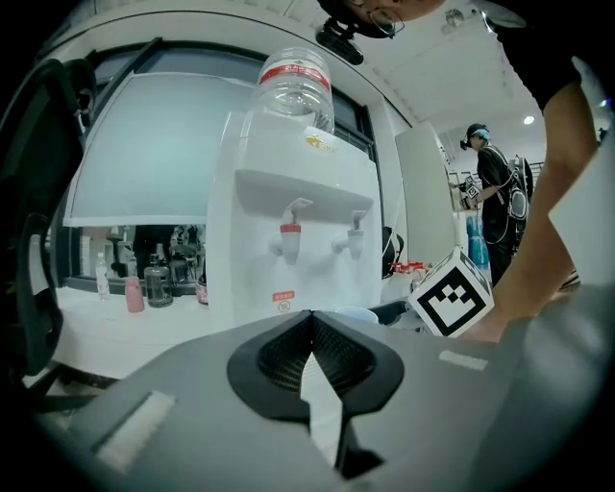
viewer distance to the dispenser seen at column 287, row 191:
181 millimetres
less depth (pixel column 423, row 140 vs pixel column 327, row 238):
pixel column 327, row 238
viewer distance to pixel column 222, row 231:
143 millimetres
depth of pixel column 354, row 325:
80 millimetres
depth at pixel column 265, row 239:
186 millimetres
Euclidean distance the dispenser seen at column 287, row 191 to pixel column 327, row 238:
99 millimetres
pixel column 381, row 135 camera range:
1305 millimetres
